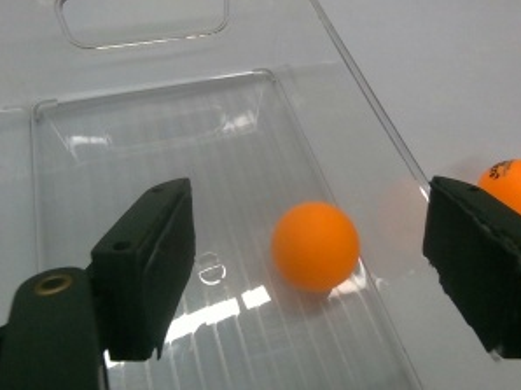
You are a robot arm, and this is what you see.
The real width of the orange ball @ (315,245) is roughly 3.8 cm.
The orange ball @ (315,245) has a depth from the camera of 16.2 cm.
